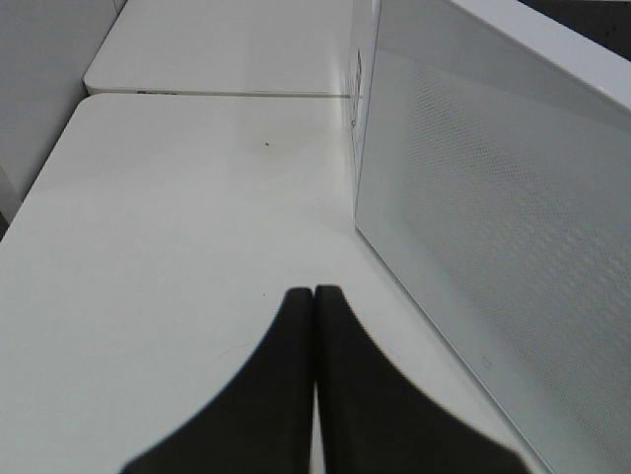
What's the z-distance of pixel 457,138 from the camera?
Answer:
30.8 cm
From this vantage point, how far off is pixel 571,192?
Answer:
24.4 cm
Please report how much more distance separates the camera from pixel 92,203 than from pixel 361,396.
Answer:
45.7 cm
